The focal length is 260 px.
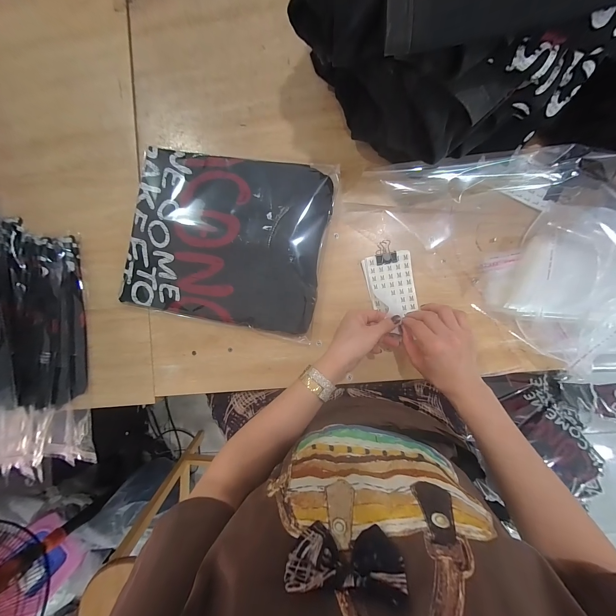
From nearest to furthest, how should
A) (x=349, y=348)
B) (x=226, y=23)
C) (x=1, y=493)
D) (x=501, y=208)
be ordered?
(x=349, y=348)
(x=501, y=208)
(x=226, y=23)
(x=1, y=493)

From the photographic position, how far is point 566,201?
1.330 ft

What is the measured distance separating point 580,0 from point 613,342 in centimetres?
38.7

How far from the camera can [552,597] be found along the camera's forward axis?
15.1cm

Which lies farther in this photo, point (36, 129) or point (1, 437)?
point (36, 129)

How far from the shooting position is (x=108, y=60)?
1.561 ft

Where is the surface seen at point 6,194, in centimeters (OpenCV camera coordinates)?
(-56.4, -21.2, 48.8)

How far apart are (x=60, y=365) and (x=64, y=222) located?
0.26 metres

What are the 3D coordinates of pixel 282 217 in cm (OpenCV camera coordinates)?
(-4.1, -14.8, 42.4)

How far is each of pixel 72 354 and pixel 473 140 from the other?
0.71 metres

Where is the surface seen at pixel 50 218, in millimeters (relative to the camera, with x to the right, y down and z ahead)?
(-461, -161, 466)

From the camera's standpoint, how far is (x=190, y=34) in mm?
468

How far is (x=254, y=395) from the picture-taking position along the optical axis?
0.45m

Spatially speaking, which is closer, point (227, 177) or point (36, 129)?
point (227, 177)

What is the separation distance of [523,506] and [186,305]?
0.52m

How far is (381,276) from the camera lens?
42.3 cm

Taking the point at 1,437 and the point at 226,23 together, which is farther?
the point at 226,23

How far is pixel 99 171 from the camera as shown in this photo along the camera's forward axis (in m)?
0.50

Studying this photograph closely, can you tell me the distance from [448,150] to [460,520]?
394 mm

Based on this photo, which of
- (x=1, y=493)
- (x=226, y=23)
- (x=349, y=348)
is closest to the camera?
(x=349, y=348)

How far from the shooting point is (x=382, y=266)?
1.382 ft

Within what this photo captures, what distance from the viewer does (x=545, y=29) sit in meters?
0.26

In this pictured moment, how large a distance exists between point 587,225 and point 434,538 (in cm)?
42.4
